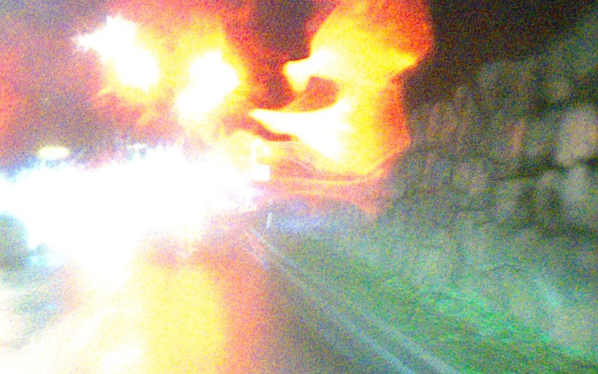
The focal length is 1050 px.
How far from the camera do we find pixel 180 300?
14527mm

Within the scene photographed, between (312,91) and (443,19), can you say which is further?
(312,91)

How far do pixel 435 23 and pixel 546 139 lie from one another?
18917mm

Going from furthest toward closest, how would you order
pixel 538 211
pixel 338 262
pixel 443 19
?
pixel 443 19, pixel 338 262, pixel 538 211

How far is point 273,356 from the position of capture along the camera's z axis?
9.84 meters

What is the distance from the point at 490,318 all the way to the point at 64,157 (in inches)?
1827

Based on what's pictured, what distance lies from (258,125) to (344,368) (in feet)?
123

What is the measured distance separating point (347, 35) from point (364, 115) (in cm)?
1096

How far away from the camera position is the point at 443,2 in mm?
29051

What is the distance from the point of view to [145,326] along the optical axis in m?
11.7

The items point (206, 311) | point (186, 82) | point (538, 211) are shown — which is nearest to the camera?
point (538, 211)

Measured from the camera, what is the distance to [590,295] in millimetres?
9240

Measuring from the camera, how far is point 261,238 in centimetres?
4664

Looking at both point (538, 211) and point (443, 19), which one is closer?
point (538, 211)

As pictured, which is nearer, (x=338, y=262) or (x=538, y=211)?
(x=538, y=211)

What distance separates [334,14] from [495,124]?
24541mm

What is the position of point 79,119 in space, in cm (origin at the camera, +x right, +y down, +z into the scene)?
(-1160, -340, 5491)

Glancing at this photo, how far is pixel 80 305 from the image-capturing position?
44.5ft

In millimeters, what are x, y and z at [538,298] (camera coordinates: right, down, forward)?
(2283, 1018, 10245)

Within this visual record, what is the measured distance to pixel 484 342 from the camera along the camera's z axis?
995 centimetres

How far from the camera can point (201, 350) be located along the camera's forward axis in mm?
9945

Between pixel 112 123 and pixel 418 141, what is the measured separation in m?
40.8

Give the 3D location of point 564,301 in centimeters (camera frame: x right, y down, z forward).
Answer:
(238, 98, 967)
